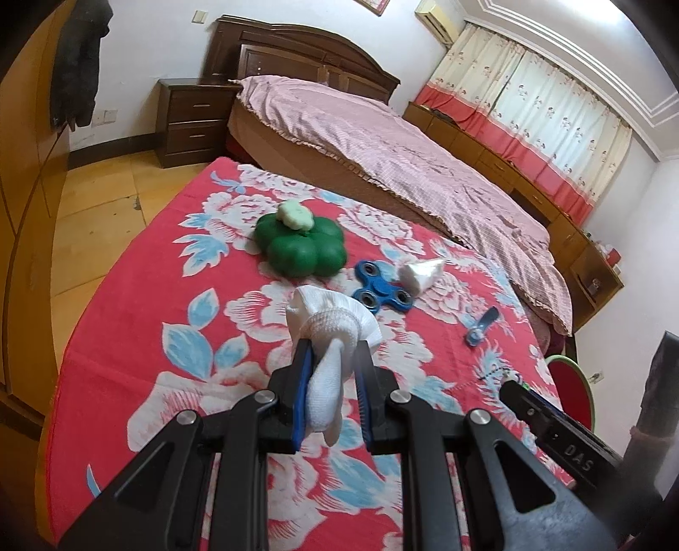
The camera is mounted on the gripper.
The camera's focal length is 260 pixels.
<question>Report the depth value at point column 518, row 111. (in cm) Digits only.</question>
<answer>208.7</answer>
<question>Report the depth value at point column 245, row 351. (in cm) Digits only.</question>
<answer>17.1</answer>
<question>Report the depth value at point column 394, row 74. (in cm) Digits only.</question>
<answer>219.0</answer>
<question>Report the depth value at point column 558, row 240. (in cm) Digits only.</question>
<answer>201.4</answer>
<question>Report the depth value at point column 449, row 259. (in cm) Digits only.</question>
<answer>39.0</answer>
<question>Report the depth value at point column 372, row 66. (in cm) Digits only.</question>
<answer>187.9</answer>
